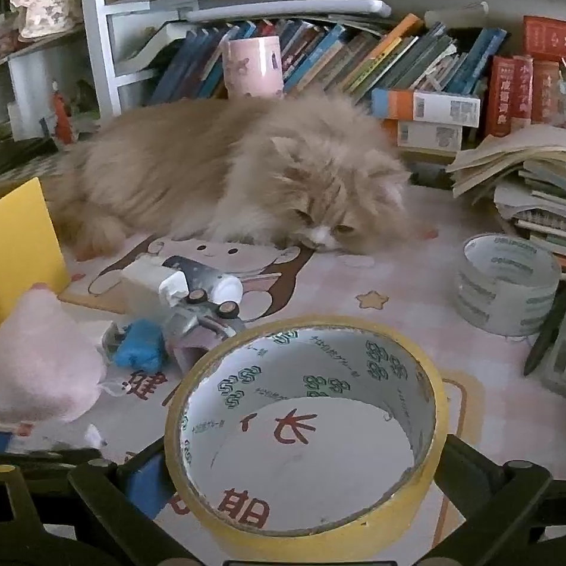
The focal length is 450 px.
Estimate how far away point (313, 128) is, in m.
0.401
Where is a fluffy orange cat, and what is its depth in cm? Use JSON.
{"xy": [310, 171], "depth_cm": 37.2}
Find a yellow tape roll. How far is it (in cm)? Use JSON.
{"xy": [260, 367], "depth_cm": 14.9}
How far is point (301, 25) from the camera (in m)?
0.551
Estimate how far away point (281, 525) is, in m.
0.206
